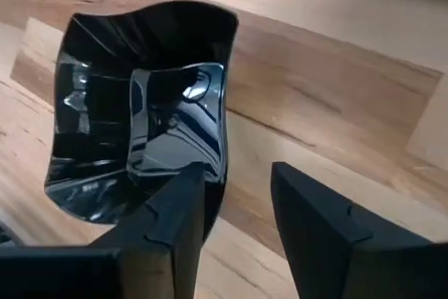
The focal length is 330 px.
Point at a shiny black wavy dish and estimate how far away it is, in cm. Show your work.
Position in the image: (141, 71)
Endpoints: (55, 105), (224, 120)
Apparent size = sqrt((224 - 55)^2 + (120 - 105)^2) = 170 px
Real size: about 7.4 cm
Depth = focal length * real size / apparent size = 330 * 7.4 / 170 = 14.4 cm
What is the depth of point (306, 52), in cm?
13.4
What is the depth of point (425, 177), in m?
0.111
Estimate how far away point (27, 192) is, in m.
0.208
